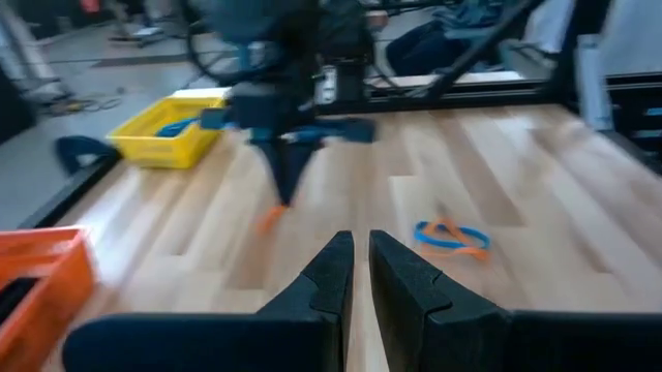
Which way is the orange basket at pixel (44, 257) from the gripper, left or right? Return JSON.
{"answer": "left"}
Which way is the yellow basket at pixel (152, 151) from the gripper, left or right? Return JSON.
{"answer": "left"}
Would the orange basket at pixel (44, 257) remain out ahead of the end effector after it moves 7 cm forward? Return JSON.
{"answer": true}
Along the gripper's pointing direction, would the yellow basket at pixel (152, 151) lie beyond a 60 cm advance? Return JSON.
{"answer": false}
